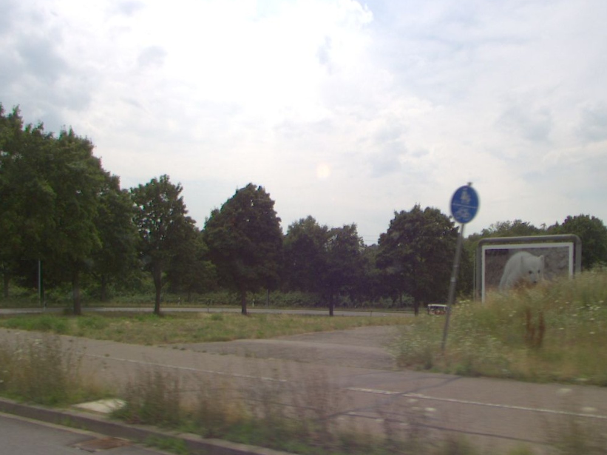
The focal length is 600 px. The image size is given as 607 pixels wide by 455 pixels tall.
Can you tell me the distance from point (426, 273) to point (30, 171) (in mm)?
46902

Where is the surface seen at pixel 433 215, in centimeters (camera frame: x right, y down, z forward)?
(1594, -135, 7191)

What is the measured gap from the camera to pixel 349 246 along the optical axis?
66581mm

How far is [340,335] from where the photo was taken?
52.5 ft

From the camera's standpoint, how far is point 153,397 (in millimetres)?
6255

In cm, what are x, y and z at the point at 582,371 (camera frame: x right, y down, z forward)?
(379, 187, 770)

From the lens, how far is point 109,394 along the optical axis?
303 inches

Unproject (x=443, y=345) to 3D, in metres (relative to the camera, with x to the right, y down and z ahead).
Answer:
(2.33, 1.88, 9.63)

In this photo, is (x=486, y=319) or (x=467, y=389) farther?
(x=486, y=319)

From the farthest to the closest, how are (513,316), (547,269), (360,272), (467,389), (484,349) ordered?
(360,272), (547,269), (513,316), (484,349), (467,389)

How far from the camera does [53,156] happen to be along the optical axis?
38049 mm

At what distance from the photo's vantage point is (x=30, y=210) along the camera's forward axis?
3997 centimetres

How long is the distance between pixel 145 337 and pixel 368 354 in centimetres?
600

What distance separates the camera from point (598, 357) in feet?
28.3

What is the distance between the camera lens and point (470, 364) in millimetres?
8460

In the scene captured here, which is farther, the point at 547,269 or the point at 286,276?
the point at 286,276

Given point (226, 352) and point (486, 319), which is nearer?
point (226, 352)

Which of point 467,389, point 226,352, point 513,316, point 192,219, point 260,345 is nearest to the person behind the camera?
point 467,389

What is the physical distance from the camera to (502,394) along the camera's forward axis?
699 cm

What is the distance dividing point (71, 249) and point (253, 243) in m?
23.7

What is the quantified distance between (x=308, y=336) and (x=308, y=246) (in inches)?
2210

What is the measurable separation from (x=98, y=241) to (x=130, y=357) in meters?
30.1

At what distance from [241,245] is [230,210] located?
441 centimetres
